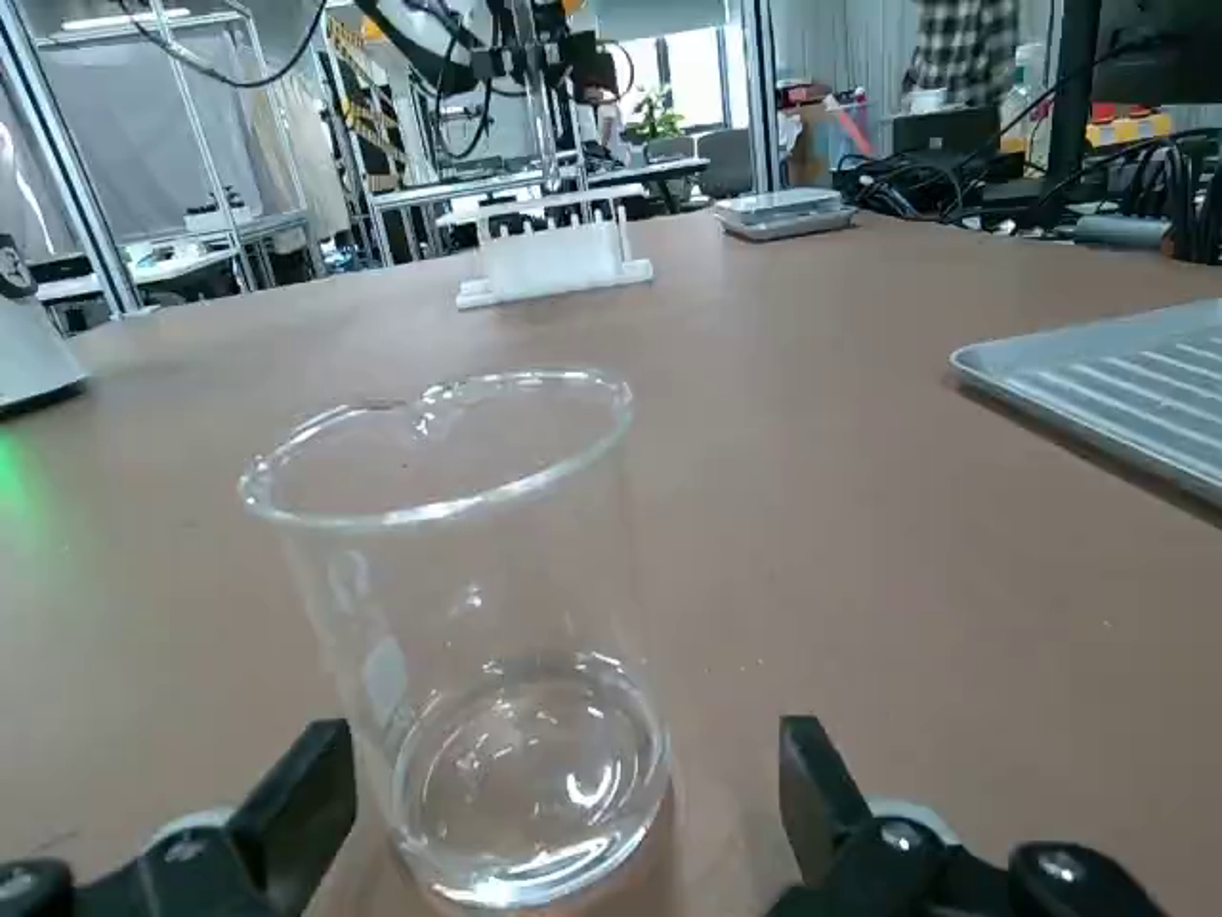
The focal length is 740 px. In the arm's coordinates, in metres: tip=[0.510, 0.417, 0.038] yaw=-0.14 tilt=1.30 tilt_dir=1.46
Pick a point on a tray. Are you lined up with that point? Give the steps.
Tray: pixel (1131, 386)
Where the gripper would land if lowered vertically: (596, 830)
Offset right in the picture ≈ 0.257 m
Offset up in the picture ≈ 0.215 m
Picture right, in the arm's axes = (cos(yaw), sin(yaw)) = (cos(-0.14), sin(-0.14)) = (0.990, -0.140)
Picture up, in the arm's axes = (-sin(yaw), cos(yaw)) = (0.140, 0.990)
Move = offset right × picture right + offset up × picture up = 0.257 × (0.990, -0.140) + 0.215 × (0.140, 0.990) = (0.285, 0.177) m
Goal = tip + move = (0.510, 0.417) + (0.285, 0.177) = (0.795, 0.594) m
Distance to move = √(0.285² + 0.177²) = 0.335 m
Lined up (within 0.02 m)? 0.335 ≥ 0.02, so no
